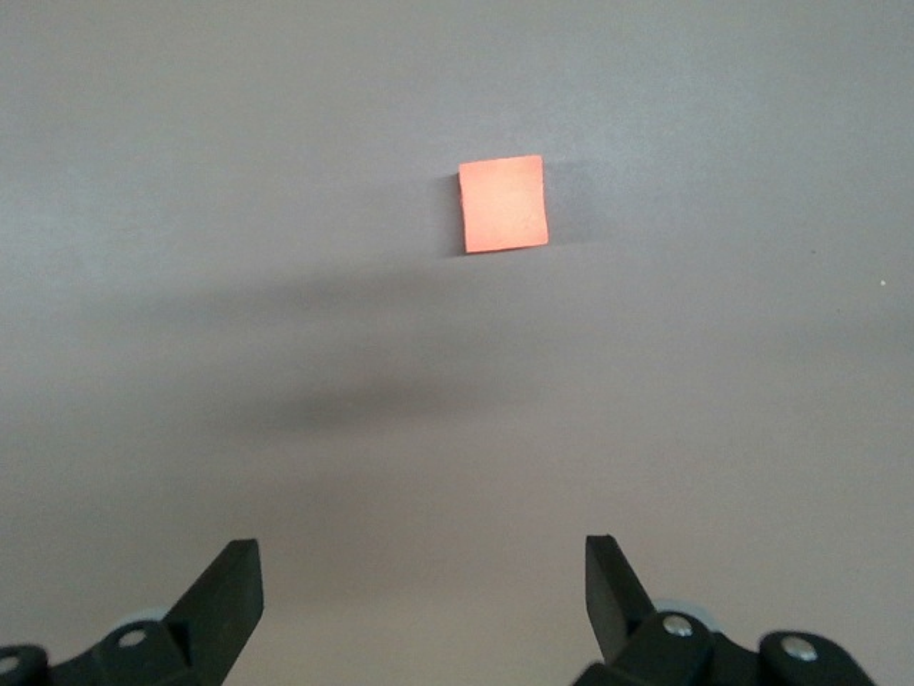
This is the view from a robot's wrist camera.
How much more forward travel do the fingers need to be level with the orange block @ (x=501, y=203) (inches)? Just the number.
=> 10.4
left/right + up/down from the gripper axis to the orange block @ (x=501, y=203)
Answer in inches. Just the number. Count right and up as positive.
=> [1.7, 5.3]
